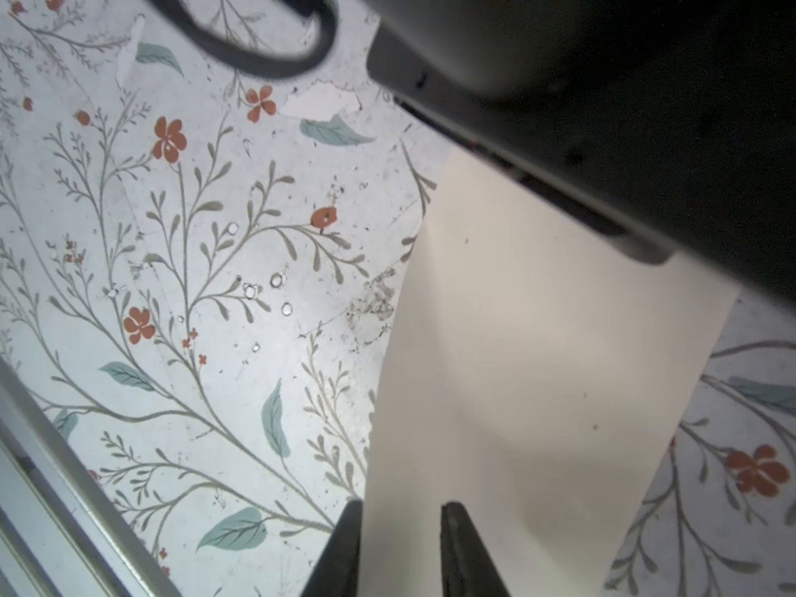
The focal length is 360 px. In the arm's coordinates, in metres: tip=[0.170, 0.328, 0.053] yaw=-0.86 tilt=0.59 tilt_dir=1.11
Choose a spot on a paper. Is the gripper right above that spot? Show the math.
Paper: pixel (526, 421)
Where the gripper would land: (428, 475)
Gap right in the picture ≈ 0.034 m
Gap up in the picture ≈ 0.020 m
Picture right, in the arm's axes = (cos(yaw), sin(yaw)) = (cos(-0.86), sin(-0.86)) = (0.652, -0.758)
Picture up, in the arm's axes = (-sin(yaw), cos(yaw)) = (0.758, 0.652)
Move = gap right × picture right + gap up × picture up = 0.034 × (0.652, -0.758) + 0.020 × (0.758, 0.652) = (0.037, -0.013) m
New position = tip + move = (0.170, 0.328) + (0.037, -0.013) = (0.207, 0.315) m
Distance to move = √(0.037² + (-0.013)²) = 0.039 m
Lined up (within 0.02 m)? 0.039 ≥ 0.02, so no
